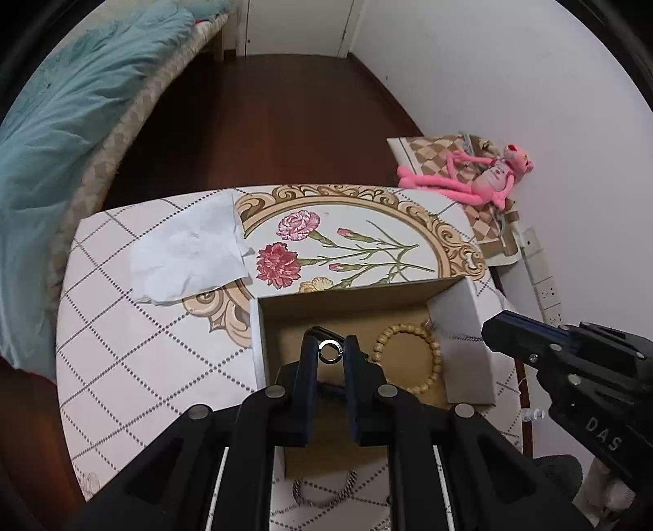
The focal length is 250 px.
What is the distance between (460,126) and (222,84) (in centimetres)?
134.0

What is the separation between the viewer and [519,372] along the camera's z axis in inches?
25.63

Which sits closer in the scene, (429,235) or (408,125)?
(429,235)

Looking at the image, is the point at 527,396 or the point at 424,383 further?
the point at 527,396

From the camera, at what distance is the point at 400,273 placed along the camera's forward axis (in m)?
0.261

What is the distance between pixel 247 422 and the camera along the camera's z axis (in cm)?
6.4

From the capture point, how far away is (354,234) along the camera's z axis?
0.268 meters

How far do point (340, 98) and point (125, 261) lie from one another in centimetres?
143.3

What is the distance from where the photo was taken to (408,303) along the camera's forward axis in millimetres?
238

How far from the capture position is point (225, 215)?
0.755ft

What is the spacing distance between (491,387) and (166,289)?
29.8cm

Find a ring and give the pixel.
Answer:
[329, 352]

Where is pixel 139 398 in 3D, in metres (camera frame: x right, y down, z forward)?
(-0.172, 0.110, 0.160)

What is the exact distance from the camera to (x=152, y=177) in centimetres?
74.5

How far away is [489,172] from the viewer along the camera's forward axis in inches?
24.06

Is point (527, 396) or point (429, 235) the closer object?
point (429, 235)

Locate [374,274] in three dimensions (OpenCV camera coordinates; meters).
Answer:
(0.047, -0.003, 0.254)

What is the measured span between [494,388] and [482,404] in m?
0.022

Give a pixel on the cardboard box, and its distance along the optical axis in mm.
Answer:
[461, 327], 198 mm
